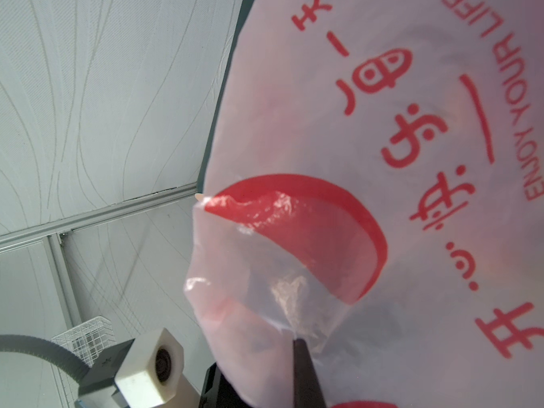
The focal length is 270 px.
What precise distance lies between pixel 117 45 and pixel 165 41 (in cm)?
7.4

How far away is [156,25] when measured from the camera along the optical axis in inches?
17.13

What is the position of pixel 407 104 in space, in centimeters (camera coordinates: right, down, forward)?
(4.6, -3.1, 8.9)

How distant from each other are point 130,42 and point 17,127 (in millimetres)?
233

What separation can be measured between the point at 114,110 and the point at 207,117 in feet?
0.698

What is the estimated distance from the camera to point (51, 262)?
72.5 cm

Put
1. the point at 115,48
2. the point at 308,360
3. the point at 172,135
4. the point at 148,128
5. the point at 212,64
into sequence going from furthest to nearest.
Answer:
the point at 172,135
the point at 148,128
the point at 212,64
the point at 115,48
the point at 308,360

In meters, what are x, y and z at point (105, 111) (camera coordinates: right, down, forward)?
(-0.311, -0.162, 0.525)

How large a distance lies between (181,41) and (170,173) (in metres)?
0.418

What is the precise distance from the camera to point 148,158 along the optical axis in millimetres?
710

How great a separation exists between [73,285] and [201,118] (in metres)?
0.525

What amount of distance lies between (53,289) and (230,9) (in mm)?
742

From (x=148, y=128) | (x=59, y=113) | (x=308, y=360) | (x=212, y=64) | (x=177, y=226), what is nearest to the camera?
(x=308, y=360)

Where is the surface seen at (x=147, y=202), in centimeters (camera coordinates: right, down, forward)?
(-38.2, -0.4, 85.8)

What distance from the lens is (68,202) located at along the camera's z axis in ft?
2.309

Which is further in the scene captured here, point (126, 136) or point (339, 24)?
point (126, 136)

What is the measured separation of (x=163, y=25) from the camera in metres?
0.440

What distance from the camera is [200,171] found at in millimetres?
888

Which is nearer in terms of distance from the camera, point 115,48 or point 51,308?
point 115,48

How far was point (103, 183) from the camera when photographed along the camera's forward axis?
27.95 inches

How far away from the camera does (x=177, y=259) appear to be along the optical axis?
2.773 feet

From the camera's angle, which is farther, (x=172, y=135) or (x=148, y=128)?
(x=172, y=135)

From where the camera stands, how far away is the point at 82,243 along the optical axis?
77.3 cm
